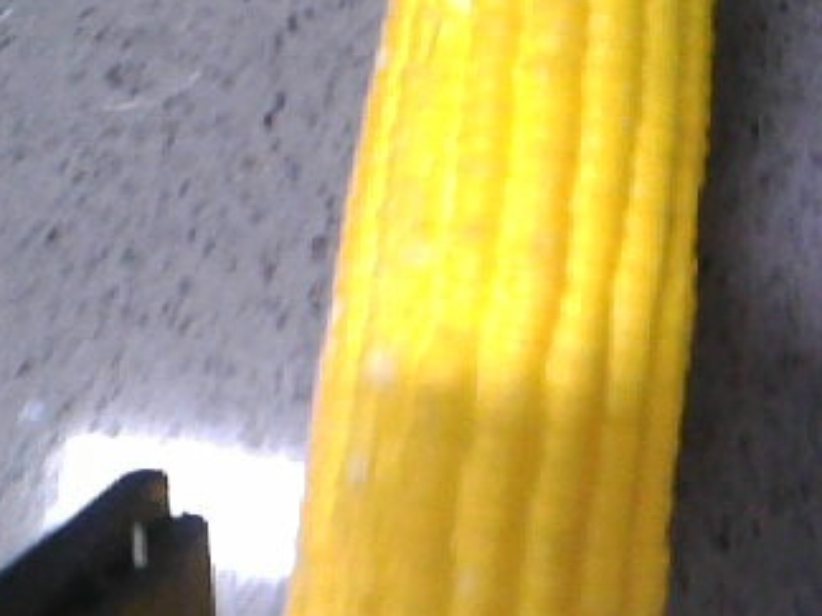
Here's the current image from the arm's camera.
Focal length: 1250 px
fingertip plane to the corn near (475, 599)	1.2 inches.
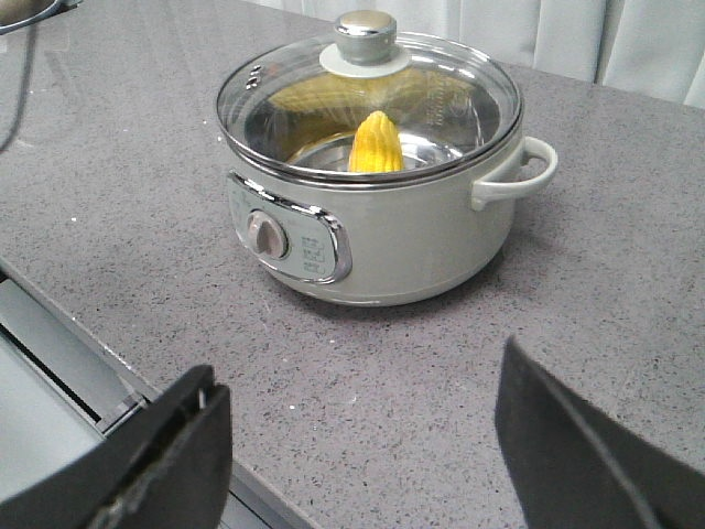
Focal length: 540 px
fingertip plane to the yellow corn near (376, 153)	14.3 inches.
